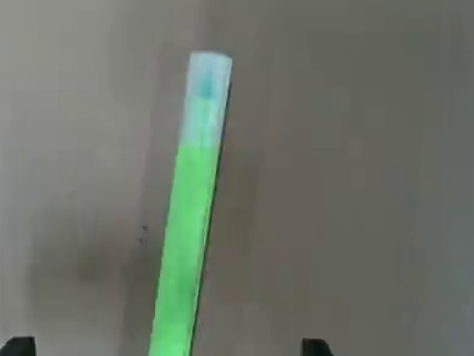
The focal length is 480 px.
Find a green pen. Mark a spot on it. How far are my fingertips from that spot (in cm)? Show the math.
Where the fingertips would meet: pixel (171, 347), depth: about 15.6 cm
Green pen: pixel (188, 231), depth: about 16.9 cm
Ahead = object depth - fingertip depth = 16.9 - 15.6 = 1.3 cm
Right of the fingertips: about 0.6 cm
Down from the fingertips: about -3.7 cm
Total distance = sqrt(ahead^2 + right^2 + down^2) = sqrt(1.3^2 + 0.6^2 + (-3.7)^2) = 4.0 cm
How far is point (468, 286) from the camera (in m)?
0.182
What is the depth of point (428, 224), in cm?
17.9
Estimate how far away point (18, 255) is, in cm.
17.6
